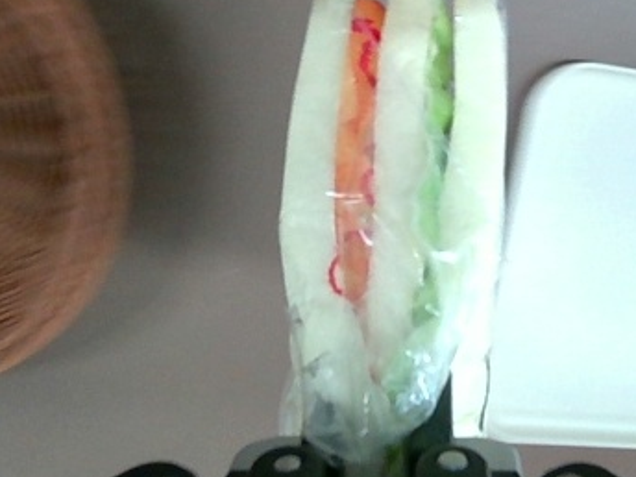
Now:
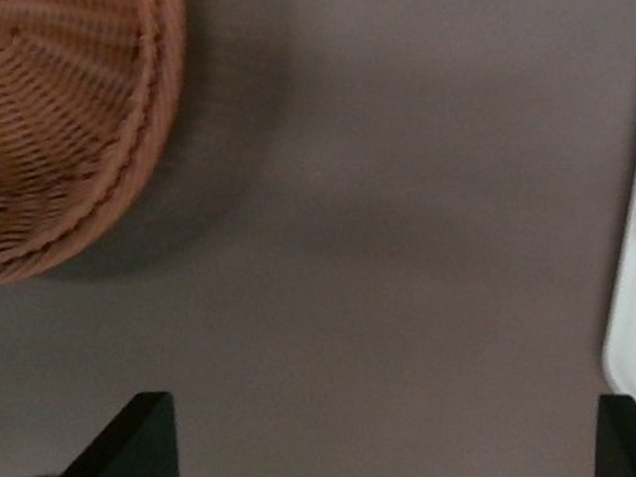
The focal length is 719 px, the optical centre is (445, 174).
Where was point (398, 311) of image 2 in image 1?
hidden
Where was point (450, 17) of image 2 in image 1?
hidden
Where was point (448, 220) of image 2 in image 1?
hidden
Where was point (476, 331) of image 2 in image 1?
hidden
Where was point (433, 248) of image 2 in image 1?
hidden
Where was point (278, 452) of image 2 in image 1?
out of view
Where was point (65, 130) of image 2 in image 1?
out of view
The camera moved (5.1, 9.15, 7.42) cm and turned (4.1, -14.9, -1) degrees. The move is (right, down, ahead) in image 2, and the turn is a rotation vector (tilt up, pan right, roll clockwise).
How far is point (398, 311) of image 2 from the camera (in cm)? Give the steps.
In image 1: hidden, so can't triangulate
Depth by eye: about 39.8 cm
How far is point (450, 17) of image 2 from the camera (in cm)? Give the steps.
In image 1: hidden, so can't triangulate
Depth by eye: about 35.4 cm
